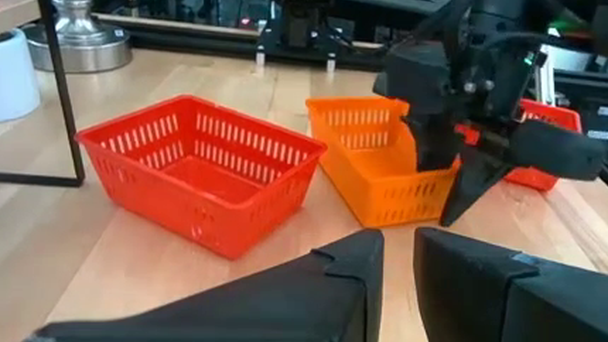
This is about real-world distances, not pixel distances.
As the crow flies, point column 392, row 204 to point column 407, row 166 is 5 inches.
Point column 403, row 55 has a depth from the camera of 12 inches.
Along the camera's viewing axis, point column 266, row 125 is 15 inches out.
The distance from the camera to point column 533, row 226 is 15 inches.
Point column 407, row 166 appears at a camera distance of 18 inches.
Point column 576, row 221 sits 16 inches from the camera.
Looking through the camera, point column 392, row 204 is about 14 inches away.
